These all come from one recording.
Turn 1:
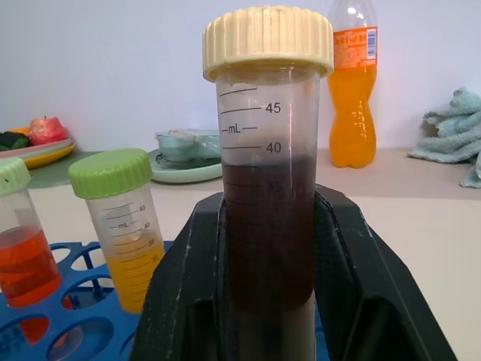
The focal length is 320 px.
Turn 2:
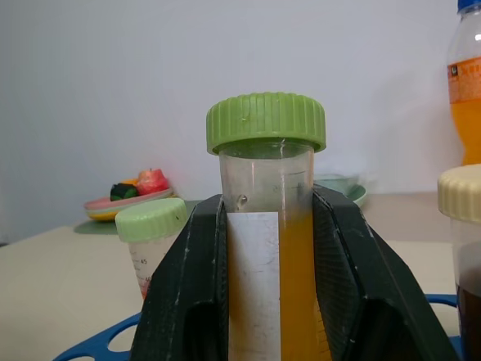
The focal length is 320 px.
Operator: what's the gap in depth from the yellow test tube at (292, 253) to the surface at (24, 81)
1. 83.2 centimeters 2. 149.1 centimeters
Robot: 1
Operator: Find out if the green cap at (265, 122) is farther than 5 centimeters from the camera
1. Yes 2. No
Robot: 1
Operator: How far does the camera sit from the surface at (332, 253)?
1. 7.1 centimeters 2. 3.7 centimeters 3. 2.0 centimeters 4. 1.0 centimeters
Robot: 1
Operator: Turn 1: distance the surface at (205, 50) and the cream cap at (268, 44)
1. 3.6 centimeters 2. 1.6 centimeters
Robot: 2
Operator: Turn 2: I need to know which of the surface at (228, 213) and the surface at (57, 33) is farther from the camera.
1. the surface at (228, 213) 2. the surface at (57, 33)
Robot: 2
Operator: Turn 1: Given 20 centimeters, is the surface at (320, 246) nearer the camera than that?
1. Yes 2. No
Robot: 1
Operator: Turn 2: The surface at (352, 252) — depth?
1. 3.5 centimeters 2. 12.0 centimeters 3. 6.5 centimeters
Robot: 3
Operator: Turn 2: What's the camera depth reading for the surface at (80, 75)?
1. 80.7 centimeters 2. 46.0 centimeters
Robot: 1
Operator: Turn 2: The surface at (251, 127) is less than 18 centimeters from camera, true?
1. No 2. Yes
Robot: 2
